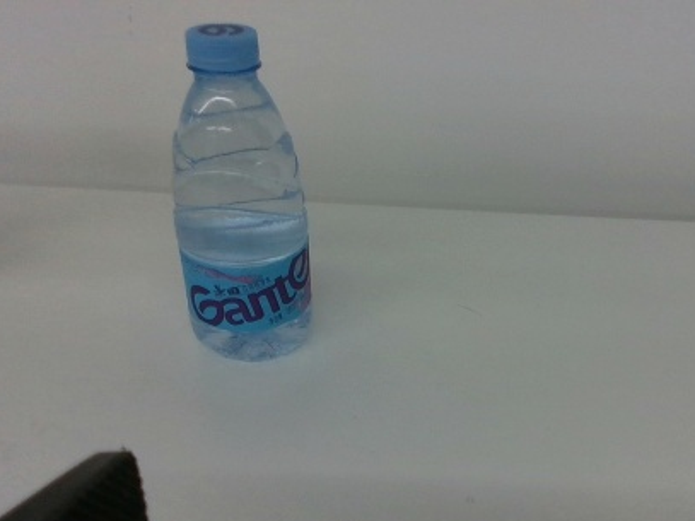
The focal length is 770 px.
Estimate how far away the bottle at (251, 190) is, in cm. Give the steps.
Actual span ≈ 6.2 cm
Edges: (173, 195), (301, 188)
Span in pixels = sqrt((301 - 173)^2 + (195 - 188)^2) = 128 px
Distance = focal length * actual span / span in pixels = 770 * 6.2 / 128 = 37.3 cm
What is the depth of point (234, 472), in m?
0.34
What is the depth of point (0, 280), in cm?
47.1
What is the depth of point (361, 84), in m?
0.60
